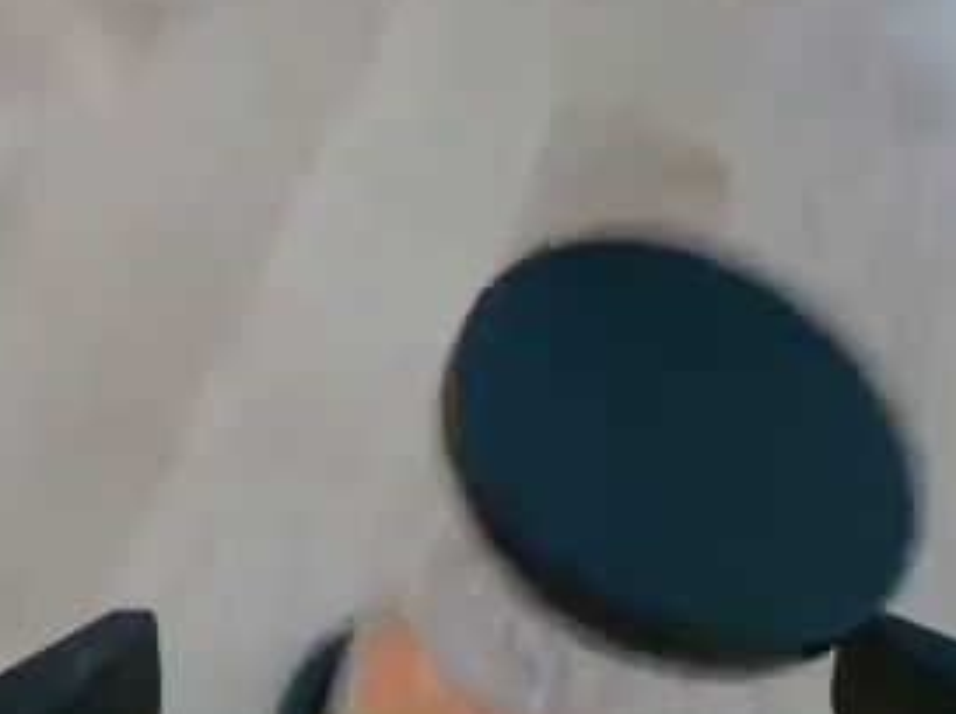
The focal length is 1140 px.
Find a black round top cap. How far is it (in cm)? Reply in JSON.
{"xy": [674, 442], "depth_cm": 10.0}
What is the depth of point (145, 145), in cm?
24.2
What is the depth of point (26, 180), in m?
0.229
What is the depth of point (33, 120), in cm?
23.7
